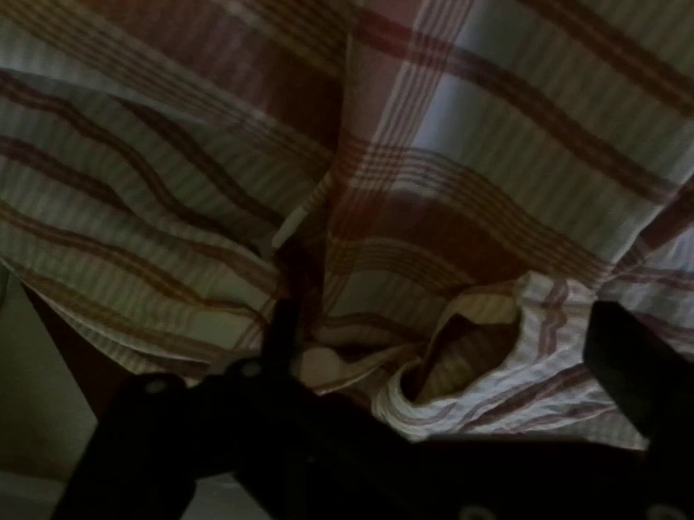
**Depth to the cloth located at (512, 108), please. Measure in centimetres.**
18.7 centimetres

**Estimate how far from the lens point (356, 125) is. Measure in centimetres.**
17.5 centimetres

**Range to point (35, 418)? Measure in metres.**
1.912 metres

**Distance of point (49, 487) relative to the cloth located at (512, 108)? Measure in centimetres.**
237.8 centimetres

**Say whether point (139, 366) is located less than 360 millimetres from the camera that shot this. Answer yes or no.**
yes

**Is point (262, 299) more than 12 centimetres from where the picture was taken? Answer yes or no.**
yes

